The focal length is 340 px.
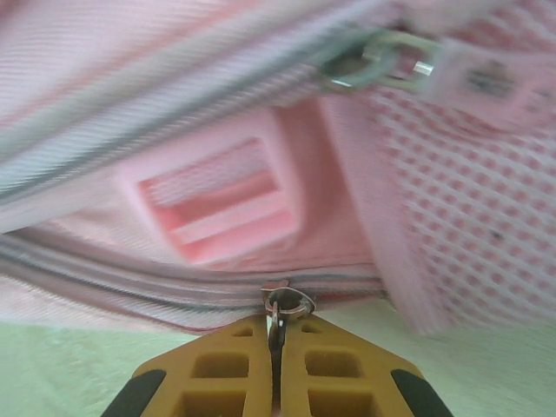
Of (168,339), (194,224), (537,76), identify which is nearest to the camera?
(537,76)

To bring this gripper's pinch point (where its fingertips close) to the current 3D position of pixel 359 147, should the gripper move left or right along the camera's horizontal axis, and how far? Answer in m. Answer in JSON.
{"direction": "right", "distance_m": 0.018}

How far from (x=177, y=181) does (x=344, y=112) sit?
0.043 meters

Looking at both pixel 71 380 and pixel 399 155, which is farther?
pixel 71 380

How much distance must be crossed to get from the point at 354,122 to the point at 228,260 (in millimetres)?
47

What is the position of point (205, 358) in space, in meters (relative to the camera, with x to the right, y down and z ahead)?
(-0.015, 0.031, 0.071)

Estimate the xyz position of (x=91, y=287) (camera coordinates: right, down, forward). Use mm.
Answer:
(-59, 26, 109)

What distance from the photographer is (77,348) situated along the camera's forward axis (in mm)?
141

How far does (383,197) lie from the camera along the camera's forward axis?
80mm

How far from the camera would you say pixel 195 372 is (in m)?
0.065

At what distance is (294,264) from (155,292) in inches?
1.79

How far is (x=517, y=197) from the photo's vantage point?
7.1 cm

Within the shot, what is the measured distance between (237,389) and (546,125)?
0.259 feet

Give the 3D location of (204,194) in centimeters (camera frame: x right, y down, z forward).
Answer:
(-1.8, -0.3, 8.6)

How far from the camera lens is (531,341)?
0.099 metres

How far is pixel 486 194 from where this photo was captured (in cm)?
7.2

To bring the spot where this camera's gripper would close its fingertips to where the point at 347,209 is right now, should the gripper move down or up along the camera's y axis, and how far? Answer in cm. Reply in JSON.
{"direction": "up", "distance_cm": 3.3}

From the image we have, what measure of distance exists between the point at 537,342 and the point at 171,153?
11.4 centimetres

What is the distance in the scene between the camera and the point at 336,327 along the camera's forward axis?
0.263 feet

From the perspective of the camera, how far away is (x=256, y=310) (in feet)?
0.333

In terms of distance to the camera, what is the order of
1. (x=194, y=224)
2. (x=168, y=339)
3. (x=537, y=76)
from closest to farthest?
(x=537, y=76) < (x=194, y=224) < (x=168, y=339)

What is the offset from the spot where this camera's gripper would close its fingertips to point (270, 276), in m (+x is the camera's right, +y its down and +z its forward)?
(-0.002, -0.014, 0.004)

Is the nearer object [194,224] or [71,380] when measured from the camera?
[194,224]

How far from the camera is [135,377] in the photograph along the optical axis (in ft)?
0.201

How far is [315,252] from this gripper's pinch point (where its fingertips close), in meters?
0.024

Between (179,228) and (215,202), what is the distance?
1.2 cm

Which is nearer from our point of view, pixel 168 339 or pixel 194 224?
pixel 194 224
